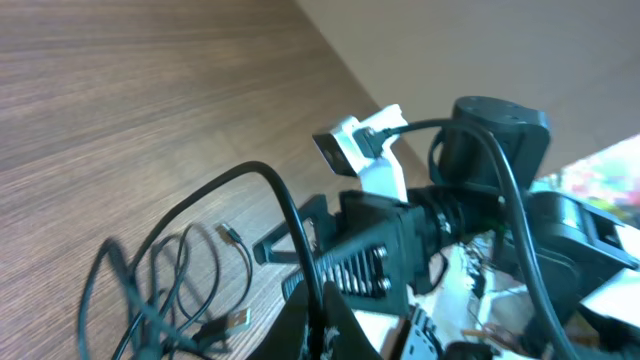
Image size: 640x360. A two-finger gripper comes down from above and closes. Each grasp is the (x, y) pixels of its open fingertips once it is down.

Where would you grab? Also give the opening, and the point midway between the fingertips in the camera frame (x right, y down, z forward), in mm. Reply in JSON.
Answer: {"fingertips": [[195, 182], [220, 202]], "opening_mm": 30, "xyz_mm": [-112, 11, 322]}

